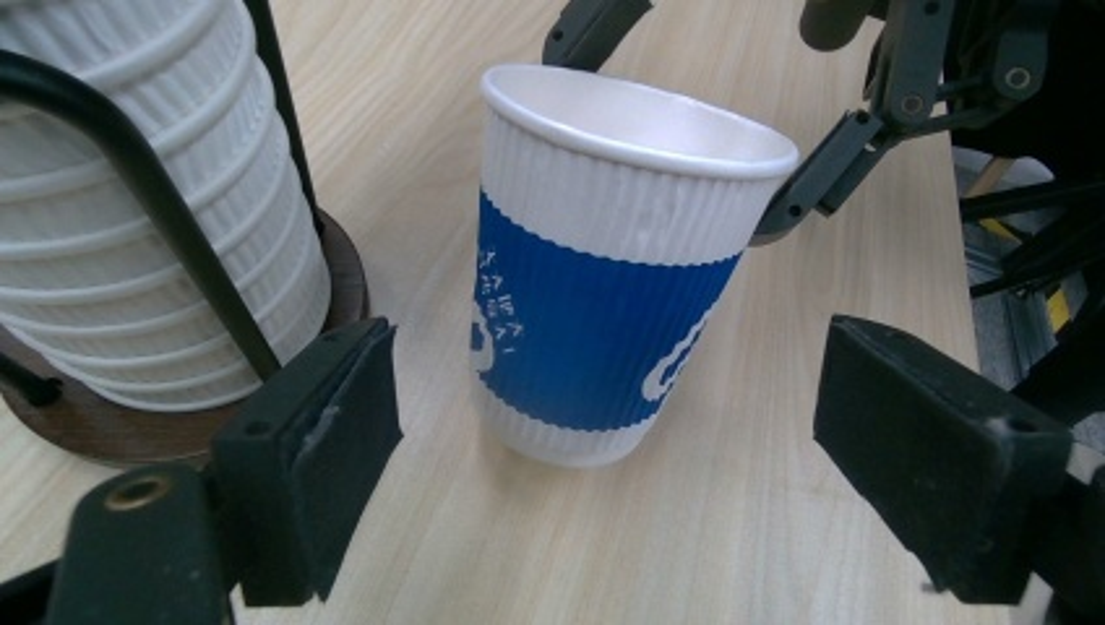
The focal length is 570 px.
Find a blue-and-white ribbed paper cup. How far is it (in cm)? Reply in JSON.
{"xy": [634, 175], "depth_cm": 11.2}
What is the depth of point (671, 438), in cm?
20.1
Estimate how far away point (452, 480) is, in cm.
18.0
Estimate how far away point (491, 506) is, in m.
0.178
